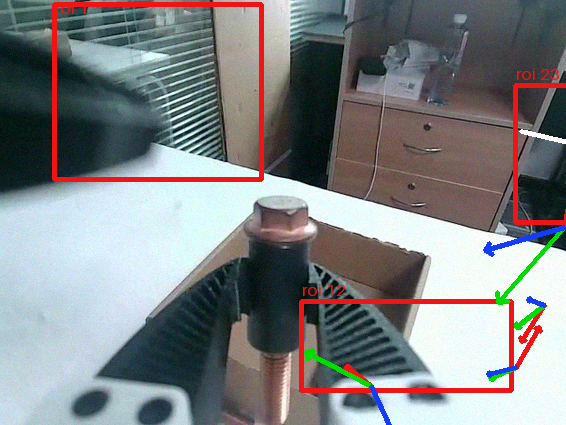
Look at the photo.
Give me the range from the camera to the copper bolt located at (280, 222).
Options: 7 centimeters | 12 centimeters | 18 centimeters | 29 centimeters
12 centimeters
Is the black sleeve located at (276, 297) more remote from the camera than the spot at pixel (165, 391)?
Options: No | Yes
Yes
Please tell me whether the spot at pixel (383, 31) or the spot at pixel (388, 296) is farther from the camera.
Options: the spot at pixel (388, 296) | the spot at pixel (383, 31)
the spot at pixel (383, 31)
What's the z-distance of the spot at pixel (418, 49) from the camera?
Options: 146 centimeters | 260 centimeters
146 centimeters
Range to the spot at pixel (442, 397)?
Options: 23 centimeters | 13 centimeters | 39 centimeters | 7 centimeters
7 centimeters
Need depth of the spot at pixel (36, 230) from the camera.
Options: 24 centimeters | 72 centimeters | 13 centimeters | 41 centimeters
41 centimeters
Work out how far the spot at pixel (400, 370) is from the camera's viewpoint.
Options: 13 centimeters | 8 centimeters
8 centimeters
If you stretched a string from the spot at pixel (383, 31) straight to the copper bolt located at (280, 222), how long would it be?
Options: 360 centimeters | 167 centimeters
167 centimeters
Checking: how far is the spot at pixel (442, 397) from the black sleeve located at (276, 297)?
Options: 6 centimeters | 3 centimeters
6 centimeters
